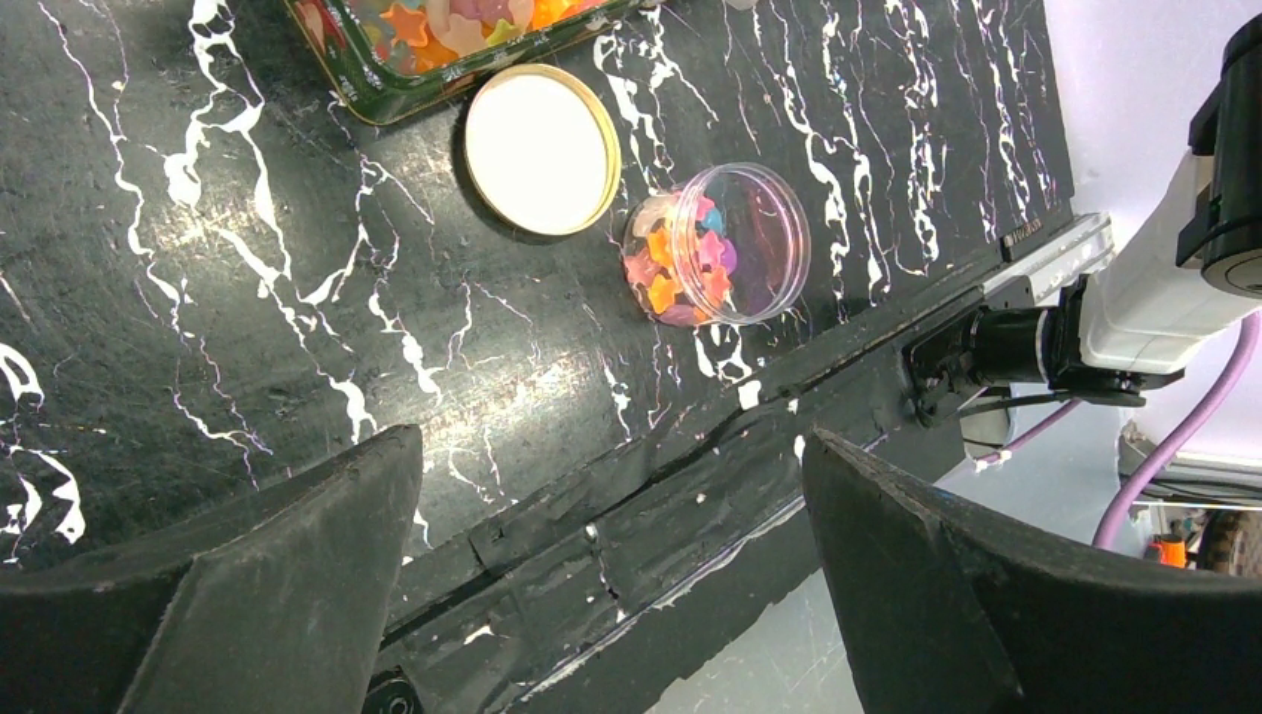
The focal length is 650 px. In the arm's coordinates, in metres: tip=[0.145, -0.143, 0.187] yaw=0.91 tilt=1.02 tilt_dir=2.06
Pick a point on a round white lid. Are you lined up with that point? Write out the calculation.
Round white lid: pixel (540, 142)
Where the gripper would land if lowered straight down: (401, 404)
Offset right in the picture ≈ 0.067 m
Offset up in the picture ≈ 0.132 m
Picture right, in the arm's axes = (cos(yaw), sin(yaw)) = (cos(0.91), sin(0.91)) = (0.614, 0.790)
Picture up, in the arm's axes = (-sin(yaw), cos(yaw)) = (-0.790, 0.614)
Move = offset right × picture right + offset up × picture up = 0.067 × (0.614, 0.790) + 0.132 × (-0.790, 0.614) = (-0.063, 0.134) m
Goal = tip + move = (0.145, -0.143) + (-0.063, 0.134) = (0.082, -0.009) m
Length of the move = √((-0.063)² + 0.134²) = 0.148 m
Lined up (within 0.02 m)? 0.148 ≥ 0.02, so no
